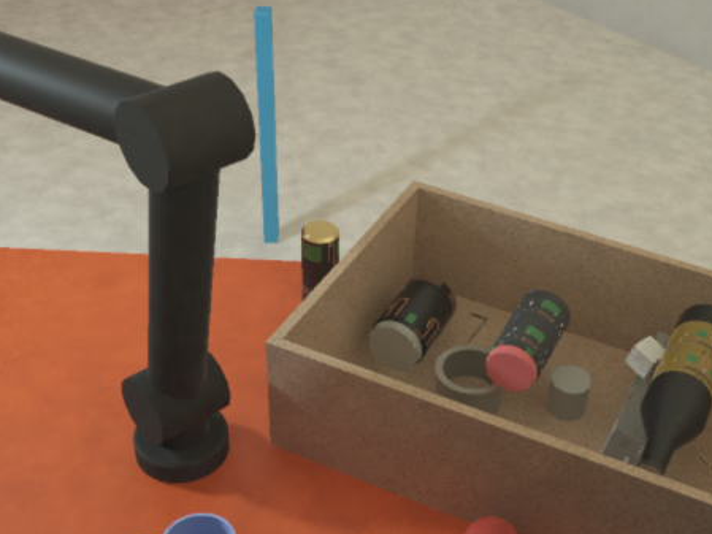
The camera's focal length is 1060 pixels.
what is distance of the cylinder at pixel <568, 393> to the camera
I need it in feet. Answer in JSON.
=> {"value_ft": 4.4}
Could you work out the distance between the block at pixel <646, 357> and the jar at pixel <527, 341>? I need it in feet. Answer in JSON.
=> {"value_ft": 0.5}
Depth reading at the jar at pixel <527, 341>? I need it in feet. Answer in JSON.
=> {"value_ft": 4.3}
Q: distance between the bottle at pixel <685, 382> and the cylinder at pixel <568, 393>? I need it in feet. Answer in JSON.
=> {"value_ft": 0.6}
